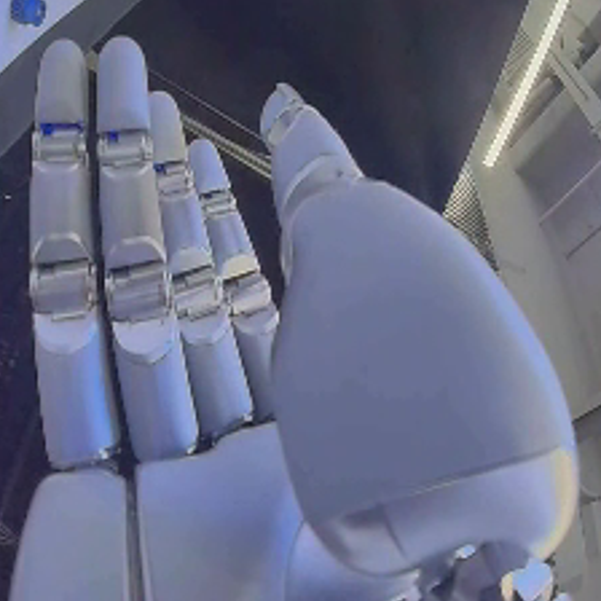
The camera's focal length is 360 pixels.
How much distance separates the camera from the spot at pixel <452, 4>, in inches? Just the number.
29.9
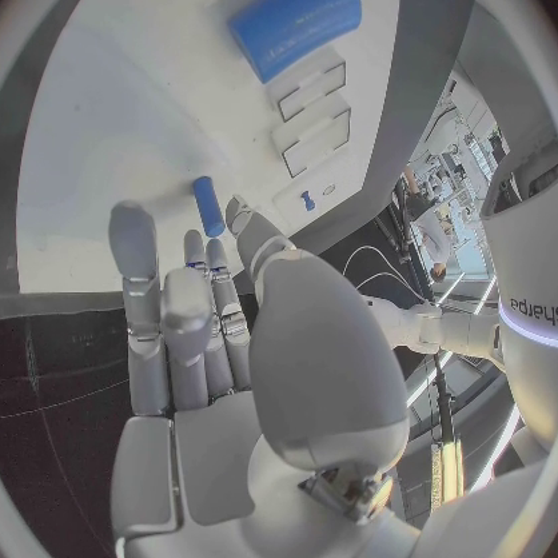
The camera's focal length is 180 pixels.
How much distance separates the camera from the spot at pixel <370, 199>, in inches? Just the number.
17.0
